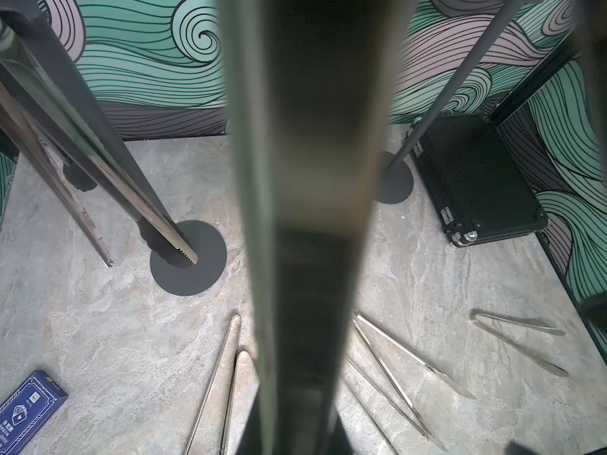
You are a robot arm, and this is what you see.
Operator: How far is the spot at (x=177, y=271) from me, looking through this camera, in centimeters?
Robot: The camera is 46.6 centimeters from the spot at (x=177, y=271).
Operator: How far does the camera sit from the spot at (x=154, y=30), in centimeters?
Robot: Estimated at 42.0 centimeters.
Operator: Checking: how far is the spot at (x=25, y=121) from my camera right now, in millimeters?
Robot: It's 143 millimeters away.
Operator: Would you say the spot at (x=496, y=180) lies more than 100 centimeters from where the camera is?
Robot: no
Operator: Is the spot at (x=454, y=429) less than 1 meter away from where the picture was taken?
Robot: yes
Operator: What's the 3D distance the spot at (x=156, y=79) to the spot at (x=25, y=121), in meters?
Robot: Around 0.422 meters, point to point.
